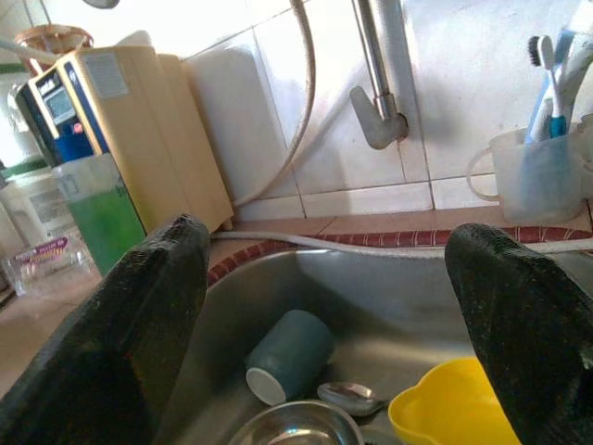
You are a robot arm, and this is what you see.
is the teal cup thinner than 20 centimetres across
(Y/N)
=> Y.
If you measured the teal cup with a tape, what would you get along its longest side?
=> Approximately 11.3 centimetres.
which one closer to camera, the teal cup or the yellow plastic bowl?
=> The yellow plastic bowl is nearer the lens.
